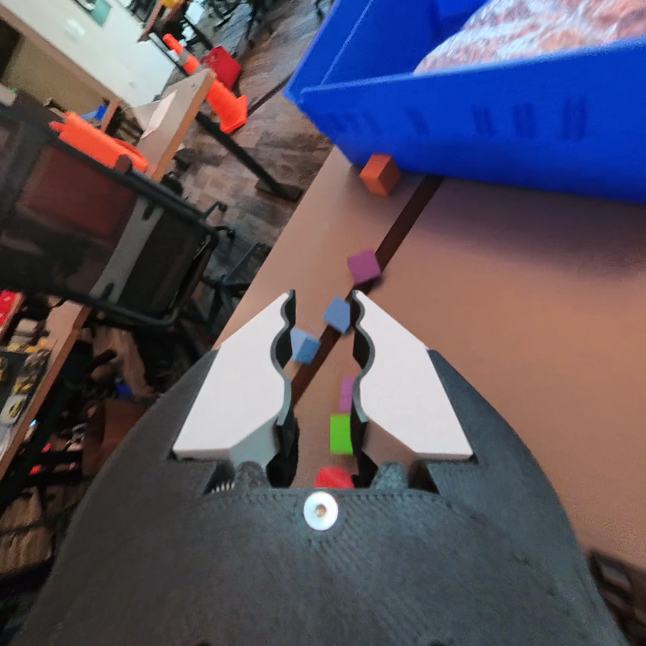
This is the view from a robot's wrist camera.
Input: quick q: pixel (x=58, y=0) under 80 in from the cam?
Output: No
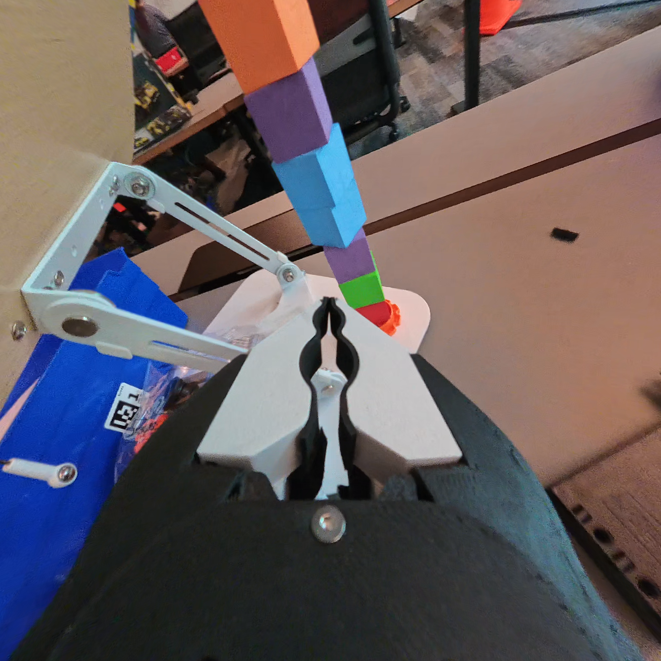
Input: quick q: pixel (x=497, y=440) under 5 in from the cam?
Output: Yes
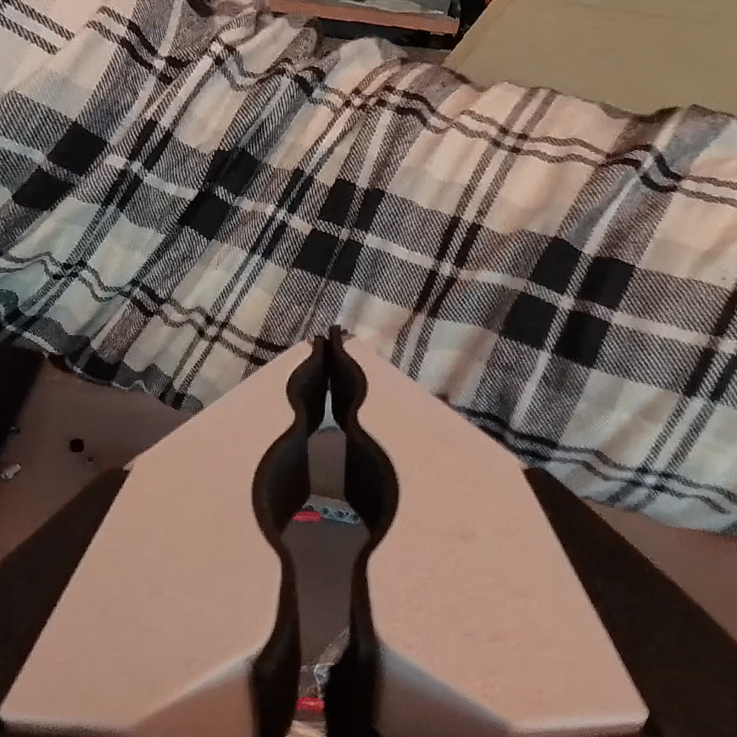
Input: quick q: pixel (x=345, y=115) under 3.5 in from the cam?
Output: No
